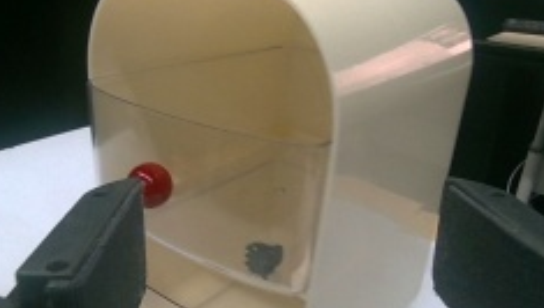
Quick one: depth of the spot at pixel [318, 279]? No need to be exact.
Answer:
181 mm, roughly.
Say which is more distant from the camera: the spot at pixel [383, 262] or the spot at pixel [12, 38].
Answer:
Looks like the spot at pixel [12, 38].
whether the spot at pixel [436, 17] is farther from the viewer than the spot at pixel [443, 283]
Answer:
yes
